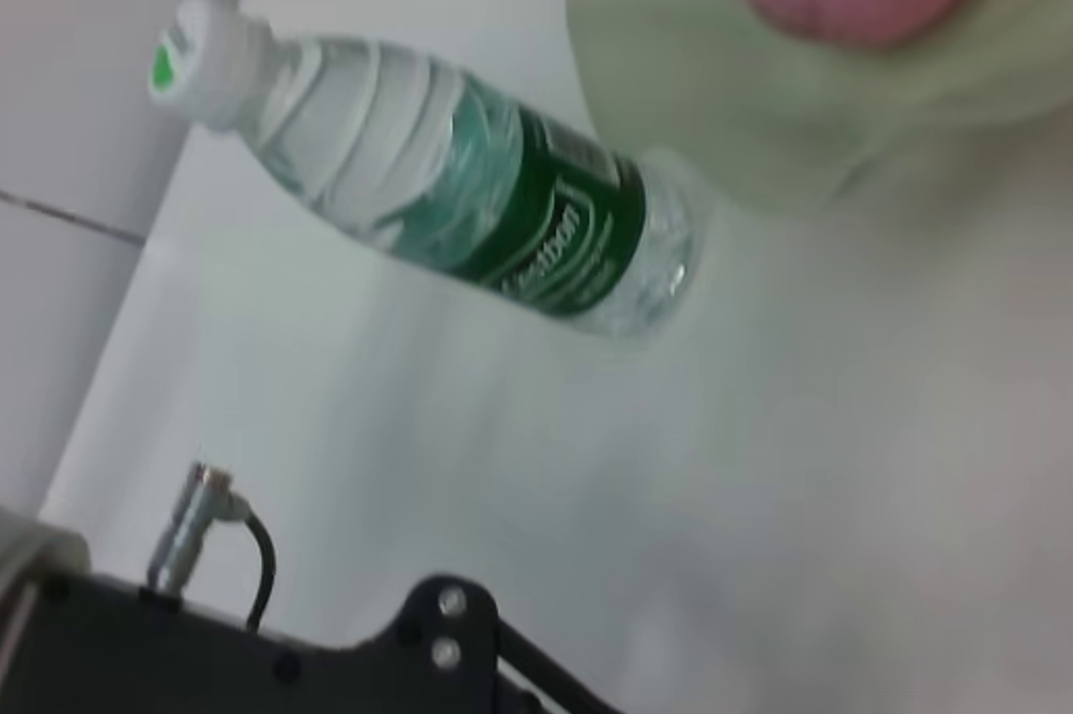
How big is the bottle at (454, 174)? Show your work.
Actual size ≈ 17.6 cm
Edges: (161, 44), (686, 278)
Size in pixels = √((686 - 161)² + (278 - 44)²) = 575 px
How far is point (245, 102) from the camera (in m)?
0.326
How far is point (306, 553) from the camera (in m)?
0.540
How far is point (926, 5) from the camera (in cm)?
33.8
